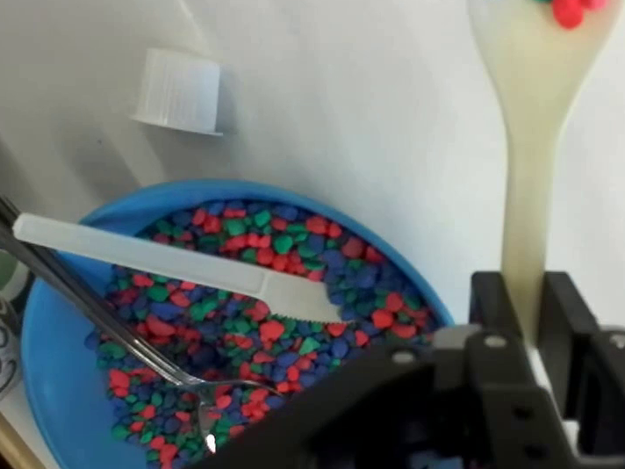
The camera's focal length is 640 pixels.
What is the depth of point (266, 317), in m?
0.253
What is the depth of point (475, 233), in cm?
27.0
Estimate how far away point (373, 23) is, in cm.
24.6
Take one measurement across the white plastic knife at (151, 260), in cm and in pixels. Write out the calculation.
Actual size ~ 11.4 cm
Edges: (13, 225), (337, 308)
Apparent size = sqrt((337 - 13)**2 + (308 - 225)**2) = 334 px
